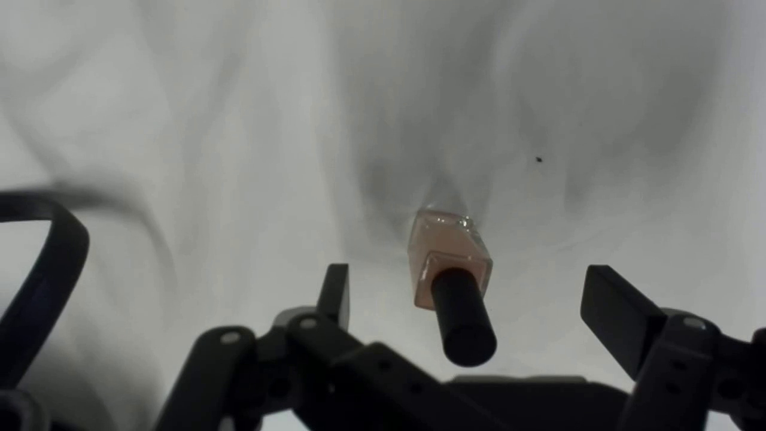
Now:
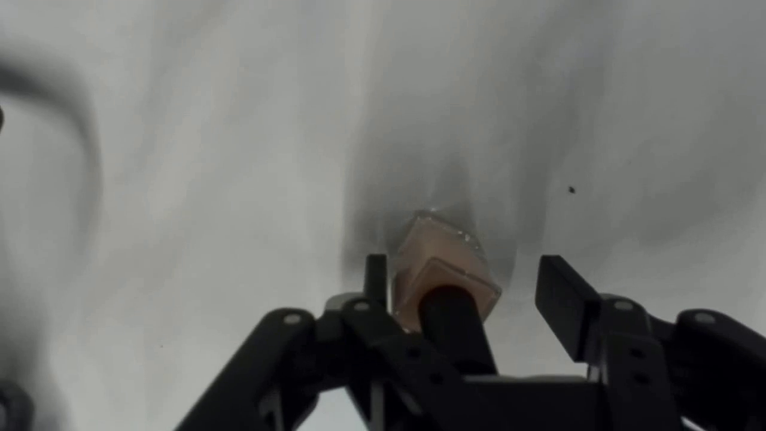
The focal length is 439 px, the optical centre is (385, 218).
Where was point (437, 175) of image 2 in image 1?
[424, 178]
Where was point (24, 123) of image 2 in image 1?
[102, 227]
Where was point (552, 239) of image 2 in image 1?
[536, 202]
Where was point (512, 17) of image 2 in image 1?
[446, 39]
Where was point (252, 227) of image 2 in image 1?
[291, 258]
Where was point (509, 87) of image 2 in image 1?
[461, 93]
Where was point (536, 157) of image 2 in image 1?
[501, 141]
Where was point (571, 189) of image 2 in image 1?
[538, 159]
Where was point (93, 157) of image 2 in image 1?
[158, 238]
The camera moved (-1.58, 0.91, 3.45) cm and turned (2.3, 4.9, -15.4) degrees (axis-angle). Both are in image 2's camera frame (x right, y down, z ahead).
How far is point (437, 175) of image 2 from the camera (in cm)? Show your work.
In image 1: (424, 178)
Lens distortion: small
Corrected for the turn = (424, 178) rotated by (-2.3, -4.9, 15.4) degrees = (394, 202)
Disparity in x = 394 - 437 = -43 px
Pixels from centre = 394 - 385 = 9 px
Depth = (focal length × move right - pixels from centre × move ahead) / disparity = (439 × (-1.58) - 9 × 3.45) / (-43) = (-693.62 - 31.05) / (-43) = -724.67 / (-43) = 16.9 cm
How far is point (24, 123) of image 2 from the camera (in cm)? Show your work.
In image 1: (102, 227)
Lens distortion: small
Corrected for the turn = (102, 227) rotated by (-2.3, -4.9, 15.4) degrees = (53, 160)
Disparity in y = 160 - 123 = 37 px
Pixels from centre = 160 - 218 = -58 px
Depth = (focal length × move down - pixels from centre × move ahead) / disparity = (439 × 0.91 - (-58) × 3.45) / 37 = (399.49 - (-200.1)) / 37 = 599.59 / 37 = 16.2 cm
